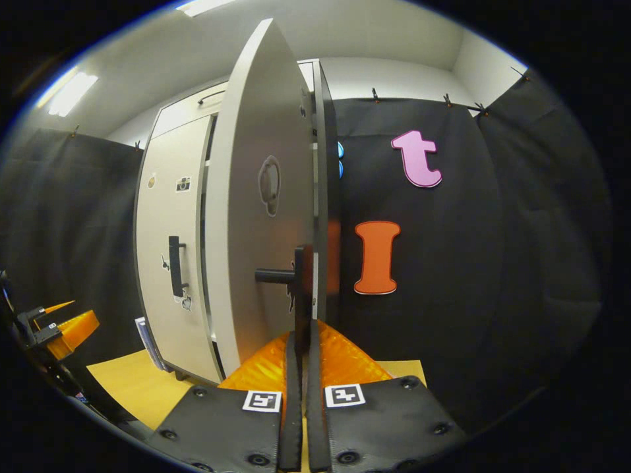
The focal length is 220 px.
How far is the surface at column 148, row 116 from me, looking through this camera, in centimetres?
120.3

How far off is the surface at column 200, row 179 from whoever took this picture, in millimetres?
390

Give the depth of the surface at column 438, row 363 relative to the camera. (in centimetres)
64.7

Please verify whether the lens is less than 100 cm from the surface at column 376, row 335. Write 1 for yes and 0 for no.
1

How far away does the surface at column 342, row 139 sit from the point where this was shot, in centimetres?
78.6

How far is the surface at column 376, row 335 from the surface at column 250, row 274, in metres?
0.845

